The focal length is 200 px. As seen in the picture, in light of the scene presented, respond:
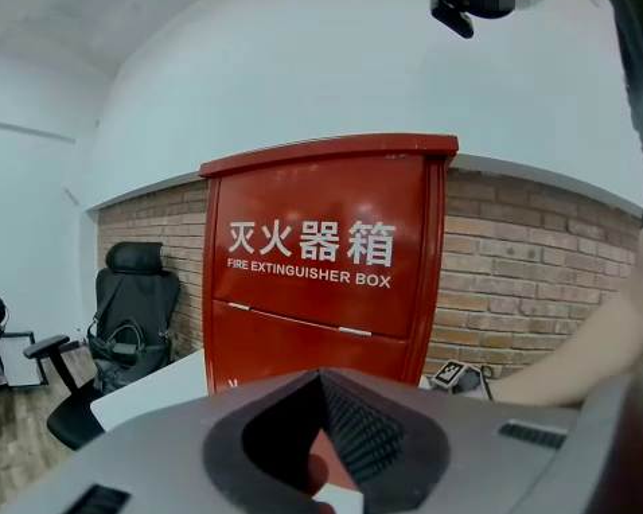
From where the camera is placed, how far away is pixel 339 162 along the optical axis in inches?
8.62

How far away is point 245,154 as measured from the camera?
259 mm

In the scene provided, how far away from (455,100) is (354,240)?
0.591 m

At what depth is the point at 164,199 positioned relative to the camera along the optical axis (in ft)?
3.236

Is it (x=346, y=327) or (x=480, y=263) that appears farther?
(x=480, y=263)

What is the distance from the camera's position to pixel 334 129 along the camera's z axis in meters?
0.537

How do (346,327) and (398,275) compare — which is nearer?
(398,275)

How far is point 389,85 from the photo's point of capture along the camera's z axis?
486 mm

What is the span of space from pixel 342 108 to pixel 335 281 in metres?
0.559

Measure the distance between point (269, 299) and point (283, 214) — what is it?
11.0cm

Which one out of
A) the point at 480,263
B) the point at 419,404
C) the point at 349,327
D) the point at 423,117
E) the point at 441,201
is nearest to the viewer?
the point at 419,404

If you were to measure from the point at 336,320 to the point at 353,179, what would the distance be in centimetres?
15.9

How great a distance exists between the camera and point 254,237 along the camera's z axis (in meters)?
0.262

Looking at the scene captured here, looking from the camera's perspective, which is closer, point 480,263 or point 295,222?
point 295,222

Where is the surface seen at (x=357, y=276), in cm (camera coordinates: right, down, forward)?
(3.8, 2.1, 21.6)

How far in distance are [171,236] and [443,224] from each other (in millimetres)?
1226

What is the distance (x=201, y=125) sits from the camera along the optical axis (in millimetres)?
685

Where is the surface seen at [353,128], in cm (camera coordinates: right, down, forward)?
(8.9, -36.4, 52.2)

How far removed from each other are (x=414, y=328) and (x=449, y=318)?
51.5cm

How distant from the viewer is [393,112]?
48.9 centimetres

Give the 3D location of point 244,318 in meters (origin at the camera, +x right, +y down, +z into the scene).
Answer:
(-0.111, 0.088, 0.273)

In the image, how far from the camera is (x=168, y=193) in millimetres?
974

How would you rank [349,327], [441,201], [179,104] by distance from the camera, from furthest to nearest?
[179,104] > [349,327] > [441,201]
